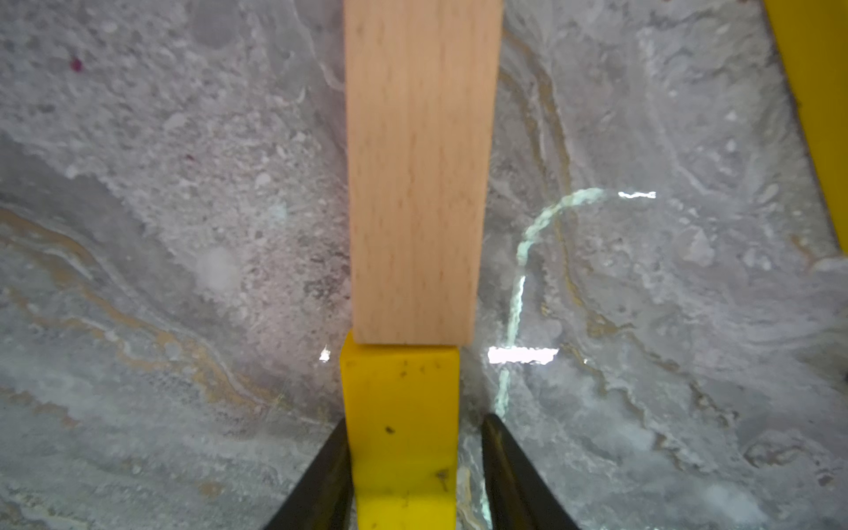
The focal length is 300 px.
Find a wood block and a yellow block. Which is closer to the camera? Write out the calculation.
Wood block: pixel (422, 48), depth ≈ 5.5 cm
Yellow block: pixel (399, 381), depth ≈ 7.6 cm
Compare the depths: 5.5 < 7.6
Closer to the camera: wood block
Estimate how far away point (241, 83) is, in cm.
6.8
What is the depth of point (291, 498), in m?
0.064
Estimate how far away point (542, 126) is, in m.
0.073
